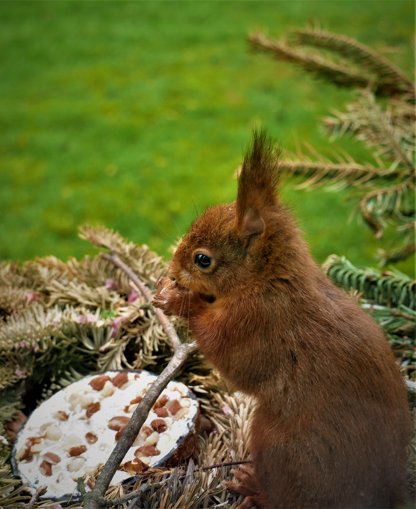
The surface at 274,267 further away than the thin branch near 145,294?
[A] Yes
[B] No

B

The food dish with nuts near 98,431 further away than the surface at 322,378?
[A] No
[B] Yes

B

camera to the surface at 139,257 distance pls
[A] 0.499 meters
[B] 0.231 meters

A

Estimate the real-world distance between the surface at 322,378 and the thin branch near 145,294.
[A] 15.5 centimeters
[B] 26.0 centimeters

A

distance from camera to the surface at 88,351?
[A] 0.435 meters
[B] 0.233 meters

A

